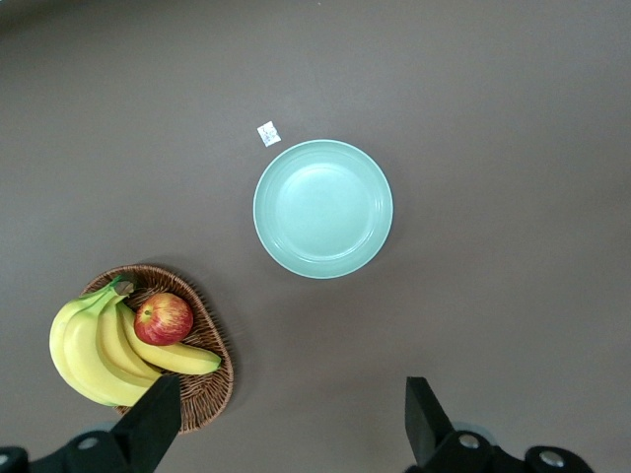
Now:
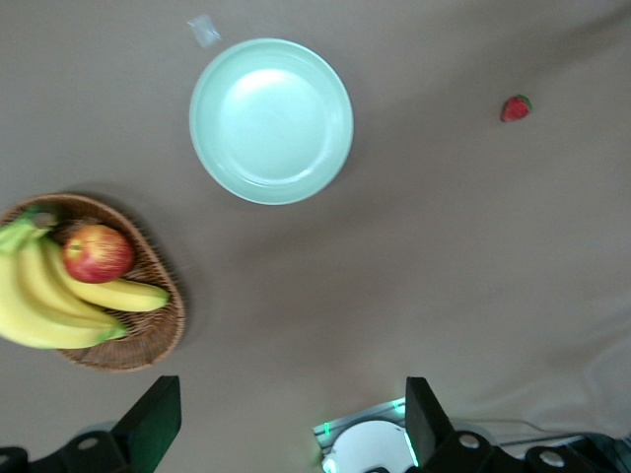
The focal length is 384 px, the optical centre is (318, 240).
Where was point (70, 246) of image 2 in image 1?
[142, 311]
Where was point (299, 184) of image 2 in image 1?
[344, 261]
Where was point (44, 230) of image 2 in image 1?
[123, 296]
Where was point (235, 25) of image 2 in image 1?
[294, 129]
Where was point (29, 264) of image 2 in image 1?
[107, 326]
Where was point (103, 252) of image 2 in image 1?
[168, 317]
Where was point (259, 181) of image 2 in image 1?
[309, 258]
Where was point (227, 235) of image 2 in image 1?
[277, 305]
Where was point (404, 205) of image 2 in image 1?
[442, 281]
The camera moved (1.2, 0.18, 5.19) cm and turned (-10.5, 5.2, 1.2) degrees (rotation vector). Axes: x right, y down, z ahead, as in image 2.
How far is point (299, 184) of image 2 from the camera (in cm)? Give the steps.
Match in image 1: (344, 261)
Lens distortion: small
With the camera's turn undone = (344, 261) rotated by (10.5, -5.2, -1.2) degrees = (309, 190)
Parallax in x = 309 − 299 = 10 px
Pixels from centre = 309 − 318 = -9 px
Depth = (focal length × move right − pixels from centre × move ahead) / parallax = (384 × 1.2 − (-9) × 5.19) / 10 = (460.8 − (-46.71)) / 10 = 507.51 / 10 = 50.8 cm
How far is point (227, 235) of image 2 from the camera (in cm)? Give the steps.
Match in image 1: (277, 305)
Lens distortion: small
With the camera's turn undone = (277, 305) rotated by (10.5, -5.2, -1.2) degrees = (243, 236)
Parallax in x = 243 − 227 = 16 px
Pixels from centre = 243 − 318 = -75 px
Depth = (focal length × move right − pixels from centre × move ahead) / parallax = (384 × 1.2 − (-75) × 5.19) / 16 = (460.8 − (-389.25)) / 16 = 850.05 / 16 = 53.1 cm
